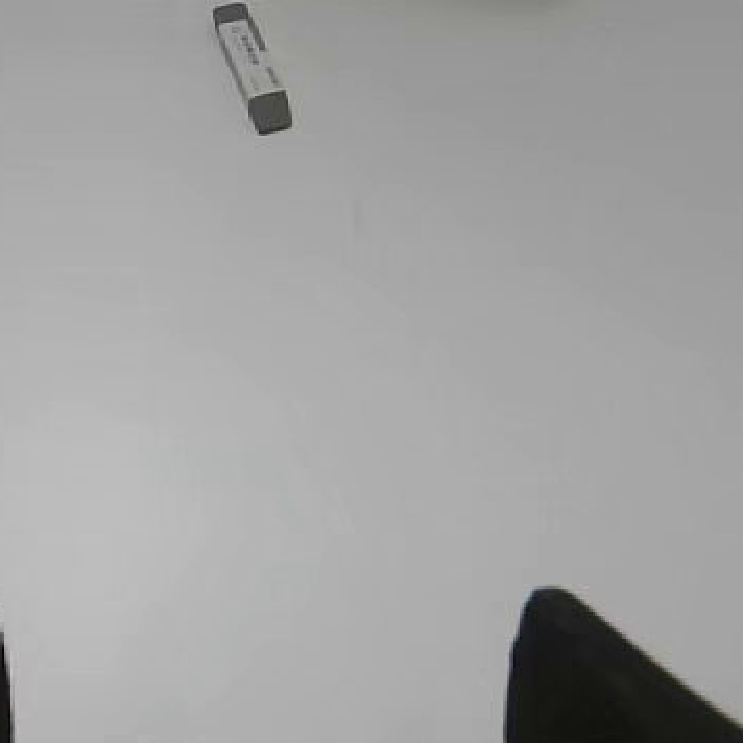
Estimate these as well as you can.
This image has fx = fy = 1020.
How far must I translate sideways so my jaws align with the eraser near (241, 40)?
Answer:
left by 0.3 cm
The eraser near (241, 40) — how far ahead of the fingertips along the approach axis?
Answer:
36.8 cm
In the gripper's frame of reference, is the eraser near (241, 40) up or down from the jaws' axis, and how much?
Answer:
up by 5.6 cm
